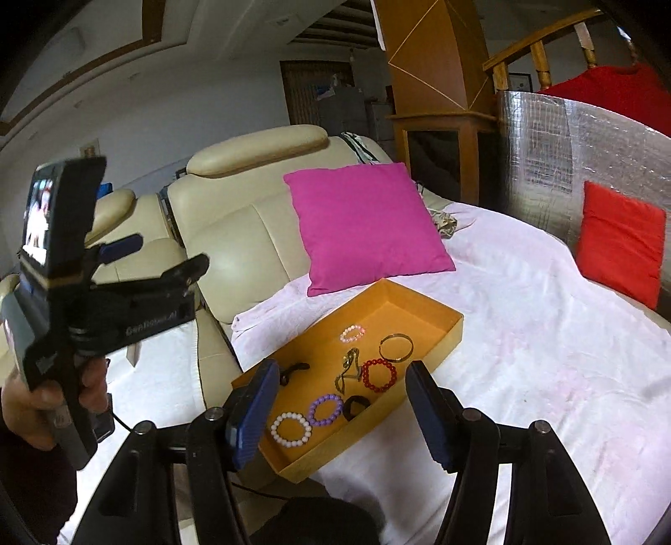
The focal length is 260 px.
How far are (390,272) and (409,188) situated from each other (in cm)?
27.3

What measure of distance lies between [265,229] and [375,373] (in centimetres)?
48.7

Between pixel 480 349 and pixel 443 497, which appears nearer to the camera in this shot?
pixel 443 497

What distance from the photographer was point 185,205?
2.207 feet

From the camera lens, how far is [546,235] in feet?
1.948

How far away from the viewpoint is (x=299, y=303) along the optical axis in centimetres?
63.1

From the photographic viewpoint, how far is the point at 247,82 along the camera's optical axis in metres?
2.977

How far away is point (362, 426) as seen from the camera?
317 mm

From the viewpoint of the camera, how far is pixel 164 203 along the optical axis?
2.553 feet

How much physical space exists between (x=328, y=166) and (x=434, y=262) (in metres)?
0.539

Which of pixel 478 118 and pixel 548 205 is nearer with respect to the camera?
pixel 478 118

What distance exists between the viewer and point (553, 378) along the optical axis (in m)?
0.307

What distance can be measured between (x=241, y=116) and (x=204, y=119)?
63.6 centimetres

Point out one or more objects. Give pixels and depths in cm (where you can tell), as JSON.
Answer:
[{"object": "gold bangle", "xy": [396, 336]}, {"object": "orange tray", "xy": [420, 303], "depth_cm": 46.8}, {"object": "small pink bracelet", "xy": [348, 331]}, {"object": "silver foil panel", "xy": [545, 159]}, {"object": "white sheet", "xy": [545, 356], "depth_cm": 34.7}, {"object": "white bead bracelet", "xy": [290, 415]}]

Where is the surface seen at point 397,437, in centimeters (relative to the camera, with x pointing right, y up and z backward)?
(8.1, -19.9, -31.5)

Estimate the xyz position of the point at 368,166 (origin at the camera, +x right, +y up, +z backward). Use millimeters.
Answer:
(87, 382, -692)

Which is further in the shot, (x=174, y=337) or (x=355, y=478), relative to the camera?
(x=174, y=337)

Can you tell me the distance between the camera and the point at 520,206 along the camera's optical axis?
2.959ft
